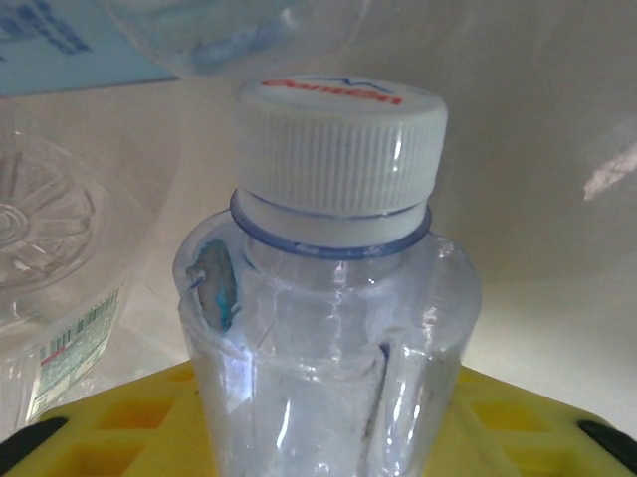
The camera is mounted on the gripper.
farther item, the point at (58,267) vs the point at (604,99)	point at (58,267)
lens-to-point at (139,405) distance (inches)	2.8
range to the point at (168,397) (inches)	2.8
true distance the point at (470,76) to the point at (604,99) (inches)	0.9
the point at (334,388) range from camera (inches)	2.4
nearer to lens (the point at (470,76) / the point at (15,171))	point at (470,76)
